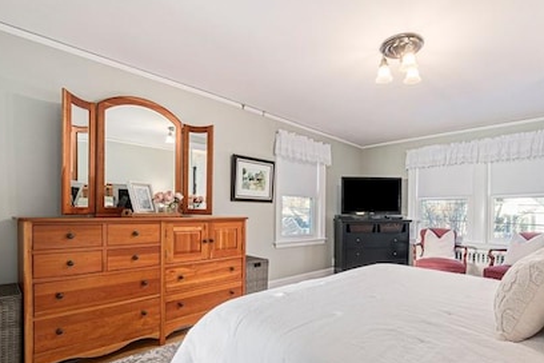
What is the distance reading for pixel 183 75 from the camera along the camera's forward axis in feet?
10.3

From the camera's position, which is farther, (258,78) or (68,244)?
(258,78)

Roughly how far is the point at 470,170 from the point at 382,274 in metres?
3.25

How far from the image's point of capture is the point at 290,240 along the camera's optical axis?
427 cm

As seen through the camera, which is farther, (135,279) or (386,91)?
(386,91)

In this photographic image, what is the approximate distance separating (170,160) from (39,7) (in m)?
1.35

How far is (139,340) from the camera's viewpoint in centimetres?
259

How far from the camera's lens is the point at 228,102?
12.2 feet

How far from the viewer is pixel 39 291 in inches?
79.8

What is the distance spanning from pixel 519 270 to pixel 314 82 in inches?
97.1

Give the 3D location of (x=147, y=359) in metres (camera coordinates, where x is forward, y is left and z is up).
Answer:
(2.24, 0.92, -1.35)

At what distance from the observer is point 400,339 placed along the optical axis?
0.95 metres

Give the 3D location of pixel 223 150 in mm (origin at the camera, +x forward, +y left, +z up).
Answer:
(3677, 534, 333)

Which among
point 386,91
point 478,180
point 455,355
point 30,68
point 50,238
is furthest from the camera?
point 478,180

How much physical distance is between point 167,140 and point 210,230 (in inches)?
38.8

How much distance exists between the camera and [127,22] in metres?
2.32

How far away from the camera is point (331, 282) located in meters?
1.70

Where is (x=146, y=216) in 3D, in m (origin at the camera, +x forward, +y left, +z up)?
(2.61, 1.02, -0.32)

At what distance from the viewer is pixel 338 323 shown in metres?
1.09

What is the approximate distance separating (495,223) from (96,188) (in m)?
4.76

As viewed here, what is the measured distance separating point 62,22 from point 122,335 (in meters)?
2.28

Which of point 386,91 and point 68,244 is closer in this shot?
point 68,244

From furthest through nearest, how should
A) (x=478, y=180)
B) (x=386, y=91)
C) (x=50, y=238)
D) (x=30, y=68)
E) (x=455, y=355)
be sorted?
(x=478, y=180), (x=386, y=91), (x=30, y=68), (x=50, y=238), (x=455, y=355)
